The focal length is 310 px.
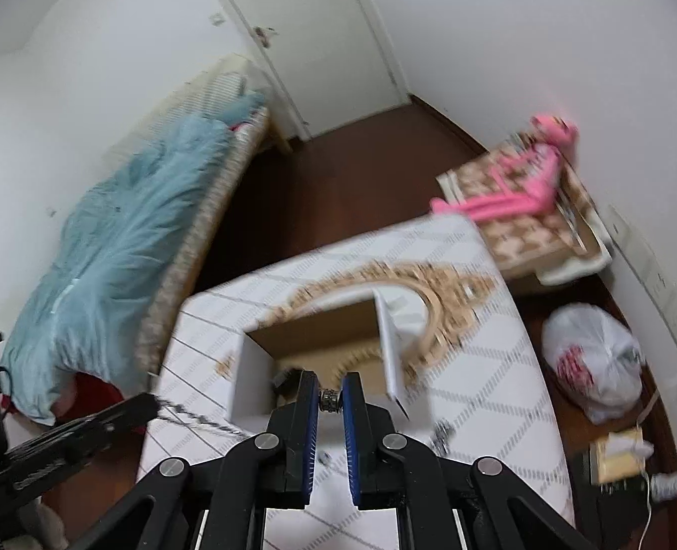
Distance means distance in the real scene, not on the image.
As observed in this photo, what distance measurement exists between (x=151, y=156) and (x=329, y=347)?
1.954m

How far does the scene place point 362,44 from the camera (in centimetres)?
182.1

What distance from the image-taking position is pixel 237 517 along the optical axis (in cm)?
4.4

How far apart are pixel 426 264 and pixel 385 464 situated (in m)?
0.372

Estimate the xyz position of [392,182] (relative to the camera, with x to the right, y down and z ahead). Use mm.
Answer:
(267, -456, 1463)

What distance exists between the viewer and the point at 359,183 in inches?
61.96

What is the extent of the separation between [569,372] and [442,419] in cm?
40.7

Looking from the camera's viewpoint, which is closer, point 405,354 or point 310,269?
point 405,354

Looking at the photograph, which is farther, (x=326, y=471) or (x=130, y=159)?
(x=130, y=159)

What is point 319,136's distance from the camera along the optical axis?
2338mm

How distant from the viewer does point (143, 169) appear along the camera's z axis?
163.3 cm

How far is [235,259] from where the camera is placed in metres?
1.523

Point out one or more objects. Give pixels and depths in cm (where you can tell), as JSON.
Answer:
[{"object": "pink plush toy", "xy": [522, 192]}, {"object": "thick silver chain", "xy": [330, 395]}, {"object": "thin silver chain", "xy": [196, 417]}, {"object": "white plastic bag", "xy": [598, 363]}, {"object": "box", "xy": [251, 378], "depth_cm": 34.8}]

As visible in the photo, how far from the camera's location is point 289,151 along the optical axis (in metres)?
2.303

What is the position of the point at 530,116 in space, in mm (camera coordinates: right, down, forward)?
(581, -496, 717)

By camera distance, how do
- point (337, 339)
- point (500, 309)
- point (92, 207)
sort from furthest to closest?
point (92, 207)
point (337, 339)
point (500, 309)

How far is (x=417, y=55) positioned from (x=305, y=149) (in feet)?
3.680

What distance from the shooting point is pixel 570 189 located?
0.609 metres
